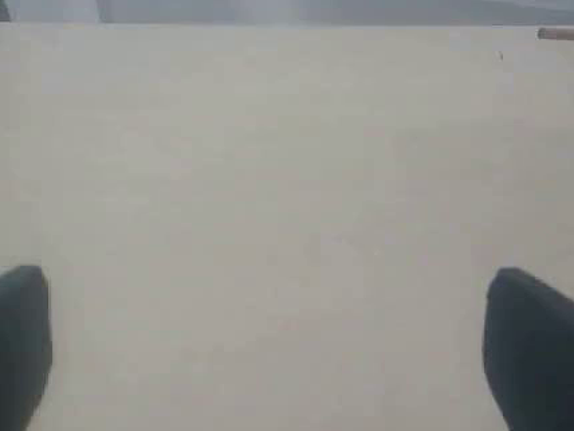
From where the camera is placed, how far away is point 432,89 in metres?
0.587

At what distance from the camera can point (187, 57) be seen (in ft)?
2.086

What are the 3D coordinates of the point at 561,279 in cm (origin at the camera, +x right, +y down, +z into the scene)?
(16.0, 3.7, 39.8)

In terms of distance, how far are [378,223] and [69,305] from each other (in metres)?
0.197

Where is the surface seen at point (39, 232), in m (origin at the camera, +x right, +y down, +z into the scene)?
(-0.158, 0.011, 0.423)

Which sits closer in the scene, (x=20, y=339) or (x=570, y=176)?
(x=20, y=339)

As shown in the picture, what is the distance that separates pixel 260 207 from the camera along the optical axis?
448 mm

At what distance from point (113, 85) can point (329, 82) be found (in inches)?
7.70

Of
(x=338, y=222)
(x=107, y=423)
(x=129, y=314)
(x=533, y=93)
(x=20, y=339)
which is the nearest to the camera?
(x=20, y=339)

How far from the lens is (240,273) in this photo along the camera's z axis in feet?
1.307

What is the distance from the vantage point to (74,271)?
0.396m

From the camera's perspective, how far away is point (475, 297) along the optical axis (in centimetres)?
38.7

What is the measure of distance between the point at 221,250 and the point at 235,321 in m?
0.059

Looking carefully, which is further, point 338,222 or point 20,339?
point 338,222

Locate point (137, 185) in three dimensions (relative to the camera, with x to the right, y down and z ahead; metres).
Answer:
(-0.105, -0.021, 0.464)

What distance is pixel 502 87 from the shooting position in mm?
587

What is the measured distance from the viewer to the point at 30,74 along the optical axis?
59.7 centimetres

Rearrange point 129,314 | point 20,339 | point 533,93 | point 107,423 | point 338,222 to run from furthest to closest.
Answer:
point 533,93, point 338,222, point 129,314, point 107,423, point 20,339

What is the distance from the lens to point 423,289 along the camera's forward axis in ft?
1.283

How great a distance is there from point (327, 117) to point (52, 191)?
0.224 meters

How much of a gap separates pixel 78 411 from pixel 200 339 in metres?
0.069

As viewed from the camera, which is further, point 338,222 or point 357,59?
point 357,59

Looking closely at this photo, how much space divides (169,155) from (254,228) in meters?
0.108
